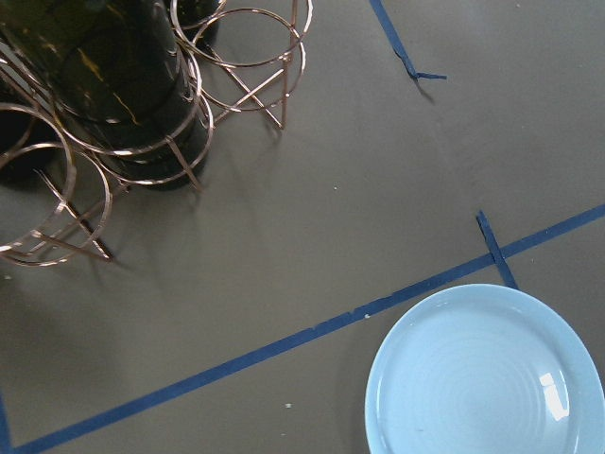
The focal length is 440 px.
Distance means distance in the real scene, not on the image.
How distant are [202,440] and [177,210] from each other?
176 millimetres

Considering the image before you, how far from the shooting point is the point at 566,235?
379mm

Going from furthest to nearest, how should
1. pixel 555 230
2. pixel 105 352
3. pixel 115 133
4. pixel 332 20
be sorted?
pixel 332 20
pixel 555 230
pixel 105 352
pixel 115 133

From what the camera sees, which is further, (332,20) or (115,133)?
(332,20)

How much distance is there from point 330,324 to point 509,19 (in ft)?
1.108

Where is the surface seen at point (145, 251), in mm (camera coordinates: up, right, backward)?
(-17, -125, -348)

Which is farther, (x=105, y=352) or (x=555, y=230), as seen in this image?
(x=555, y=230)

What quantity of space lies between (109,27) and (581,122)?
40.4 centimetres

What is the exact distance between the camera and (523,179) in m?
0.387

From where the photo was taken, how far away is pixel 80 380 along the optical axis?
325 millimetres

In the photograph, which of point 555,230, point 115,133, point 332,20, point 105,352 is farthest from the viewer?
point 332,20

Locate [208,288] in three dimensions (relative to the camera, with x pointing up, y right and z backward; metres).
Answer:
(-0.046, -0.074, -0.346)

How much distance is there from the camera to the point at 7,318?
0.330 meters

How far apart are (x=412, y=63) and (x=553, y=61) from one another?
0.138 metres

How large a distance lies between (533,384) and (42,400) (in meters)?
0.372

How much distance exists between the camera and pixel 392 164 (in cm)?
38.0

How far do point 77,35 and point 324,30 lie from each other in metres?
0.268

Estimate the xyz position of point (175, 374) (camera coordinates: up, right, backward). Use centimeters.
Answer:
(-10.9, -9.6, -33.1)

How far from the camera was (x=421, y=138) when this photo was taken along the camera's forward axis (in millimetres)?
387

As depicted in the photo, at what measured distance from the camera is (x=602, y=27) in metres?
0.428

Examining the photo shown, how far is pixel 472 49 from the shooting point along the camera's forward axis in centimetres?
41.1

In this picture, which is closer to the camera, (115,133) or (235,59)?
(115,133)

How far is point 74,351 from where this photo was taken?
0.329 metres
